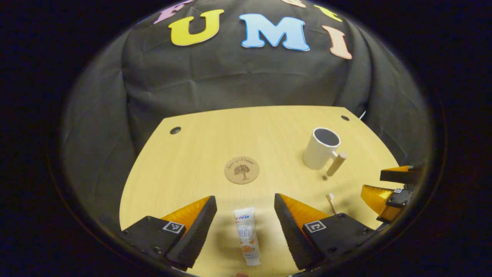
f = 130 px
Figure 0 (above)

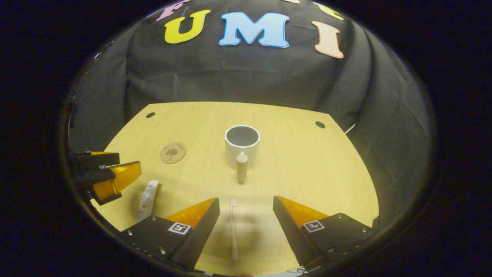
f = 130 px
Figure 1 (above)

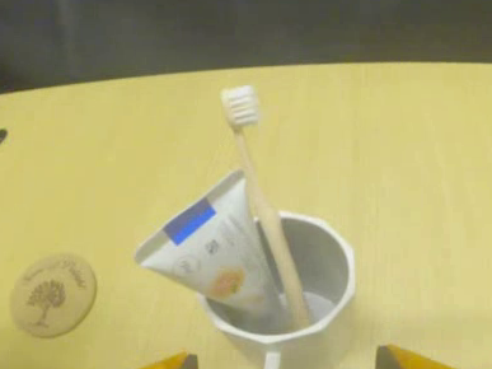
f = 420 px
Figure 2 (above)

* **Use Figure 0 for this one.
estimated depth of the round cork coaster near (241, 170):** 33.9 cm.
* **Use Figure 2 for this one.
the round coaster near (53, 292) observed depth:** 32.2 cm.
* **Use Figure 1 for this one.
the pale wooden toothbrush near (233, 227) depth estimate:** 20.1 cm.
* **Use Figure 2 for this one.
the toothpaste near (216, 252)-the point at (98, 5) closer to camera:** The toothpaste near (216, 252).
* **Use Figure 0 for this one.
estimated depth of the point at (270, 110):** 63.3 cm.
